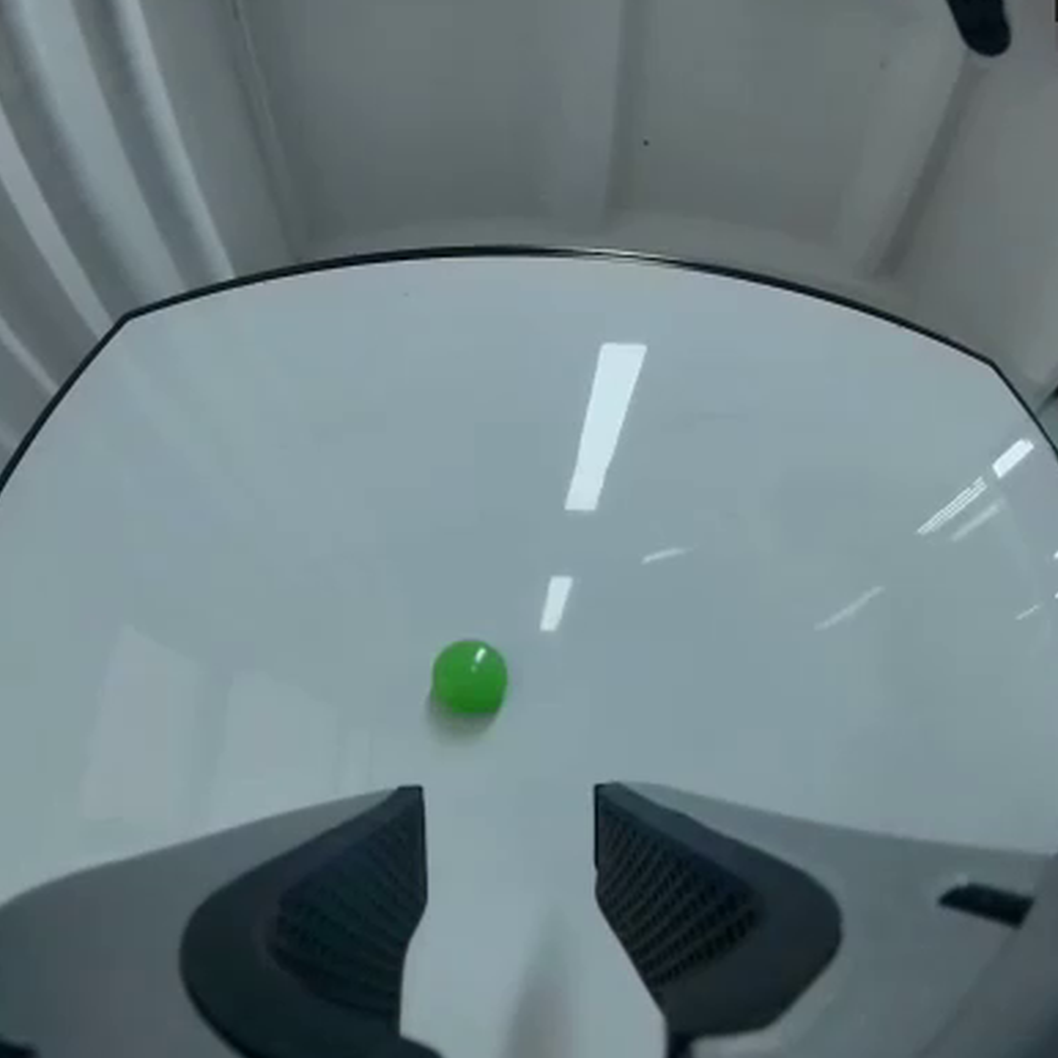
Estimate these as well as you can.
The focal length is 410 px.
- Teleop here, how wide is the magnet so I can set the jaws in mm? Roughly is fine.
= 29
